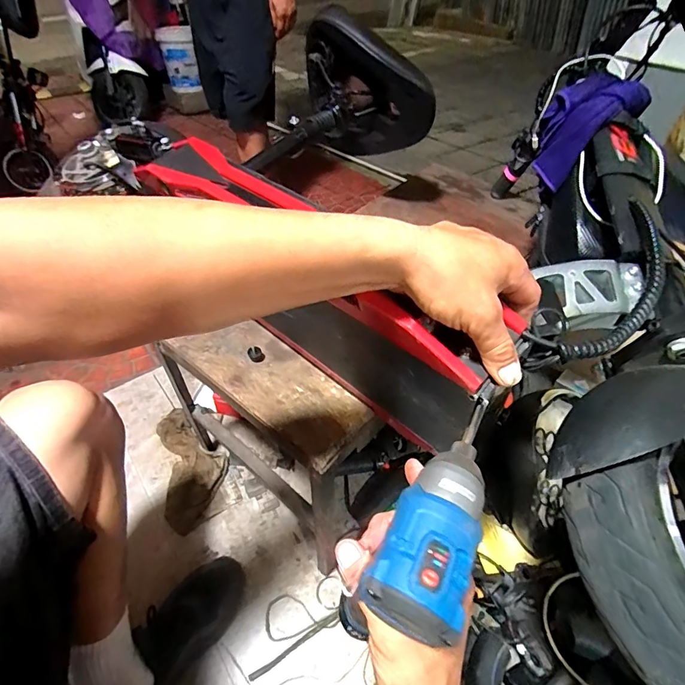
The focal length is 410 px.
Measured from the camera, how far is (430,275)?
0.275 metres

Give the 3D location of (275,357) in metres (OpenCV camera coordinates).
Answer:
(-0.097, 0.022, 0.594)

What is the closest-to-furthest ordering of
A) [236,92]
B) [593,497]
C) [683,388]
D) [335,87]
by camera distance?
[593,497] → [683,388] → [335,87] → [236,92]

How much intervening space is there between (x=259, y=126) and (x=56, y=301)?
53.88 inches

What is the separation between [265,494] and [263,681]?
0.294 metres

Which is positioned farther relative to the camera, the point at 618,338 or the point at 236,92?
the point at 236,92

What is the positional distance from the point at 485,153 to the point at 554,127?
1.575m

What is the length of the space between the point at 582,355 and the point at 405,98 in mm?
623

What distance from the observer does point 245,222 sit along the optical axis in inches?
9.40

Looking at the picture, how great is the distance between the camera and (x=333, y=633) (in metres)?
0.677

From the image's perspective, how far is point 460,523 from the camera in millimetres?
249

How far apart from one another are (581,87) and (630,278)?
33.3 centimetres

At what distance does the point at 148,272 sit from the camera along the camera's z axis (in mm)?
219

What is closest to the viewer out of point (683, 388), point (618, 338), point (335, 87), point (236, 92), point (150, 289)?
point (150, 289)

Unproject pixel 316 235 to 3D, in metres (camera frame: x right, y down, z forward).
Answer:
(-0.016, -0.066, 0.253)

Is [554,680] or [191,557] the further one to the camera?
[191,557]

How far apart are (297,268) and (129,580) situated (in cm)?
73.0

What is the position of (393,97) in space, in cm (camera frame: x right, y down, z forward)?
(9.4, -44.8, 75.3)

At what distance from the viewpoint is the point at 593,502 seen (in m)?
0.274

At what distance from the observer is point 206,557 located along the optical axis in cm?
74.9

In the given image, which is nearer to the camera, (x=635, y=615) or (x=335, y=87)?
(x=635, y=615)

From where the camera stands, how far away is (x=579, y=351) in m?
0.331

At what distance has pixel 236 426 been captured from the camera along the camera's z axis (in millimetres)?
927
